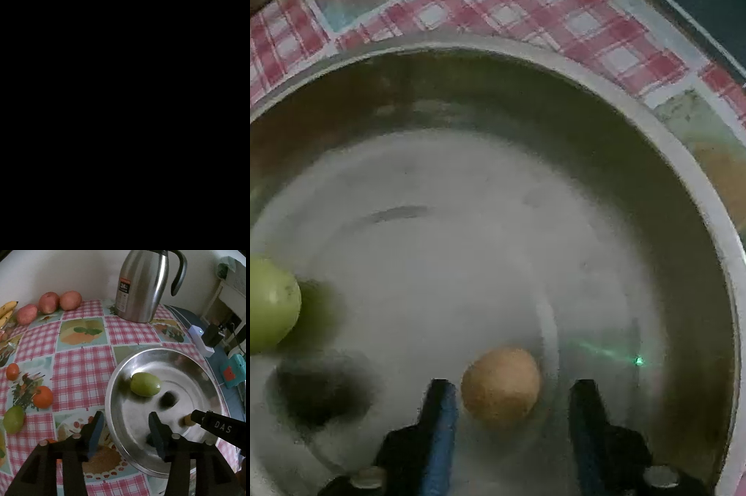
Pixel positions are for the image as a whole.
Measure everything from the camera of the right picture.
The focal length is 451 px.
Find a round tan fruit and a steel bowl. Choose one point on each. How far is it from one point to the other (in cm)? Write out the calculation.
Round tan fruit: at (500, 386), depth ≈ 12.9 cm
Steel bowl: at (724, 243), depth ≈ 12.0 cm
Difference across the image ≈ 7.7 cm
Depth difference = 12.9 - 12.0 = 0.9 cm
Total distance = √(difference across the image² + depth difference²) = √(7.7² + 0.9²) = 7.8 cm
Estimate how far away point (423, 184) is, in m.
0.17
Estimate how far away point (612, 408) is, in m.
0.14
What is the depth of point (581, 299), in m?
0.15
